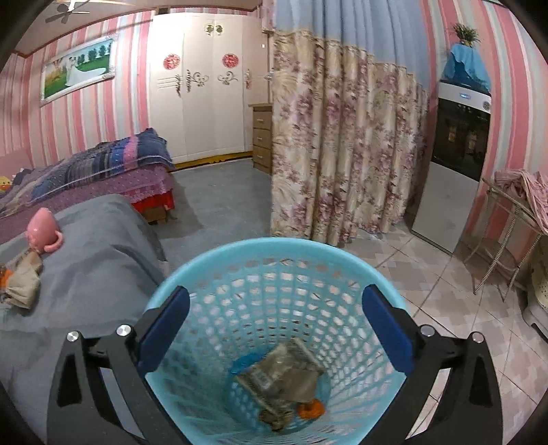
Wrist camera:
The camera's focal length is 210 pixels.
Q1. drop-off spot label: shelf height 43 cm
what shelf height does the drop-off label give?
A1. 43 cm

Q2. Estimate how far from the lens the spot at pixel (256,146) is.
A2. 219.3 centimeters

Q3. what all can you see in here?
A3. there's a round teal basket with a few things in it, beds with covers, a flowery curtain, a white cupboard, a framed picture, a metal stand and striped walls.

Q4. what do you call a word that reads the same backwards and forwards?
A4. a palindrome

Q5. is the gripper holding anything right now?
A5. it doesn't seem to be gripping anything, its two black fingers are open in front of a round tub.

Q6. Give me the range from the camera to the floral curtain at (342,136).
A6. 73.6 centimeters

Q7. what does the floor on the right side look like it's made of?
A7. stone or ceramic tiles

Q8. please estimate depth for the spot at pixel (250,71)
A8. 224.0 centimeters

